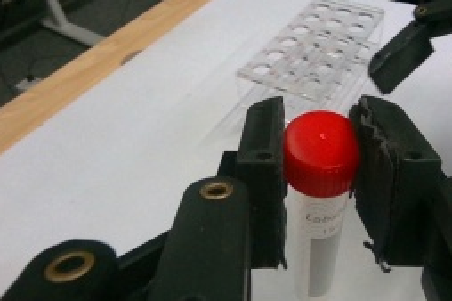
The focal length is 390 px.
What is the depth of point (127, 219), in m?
0.314
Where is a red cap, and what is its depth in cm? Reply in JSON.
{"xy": [322, 157], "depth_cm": 8.8}
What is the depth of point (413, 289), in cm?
26.5
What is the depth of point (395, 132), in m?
0.083
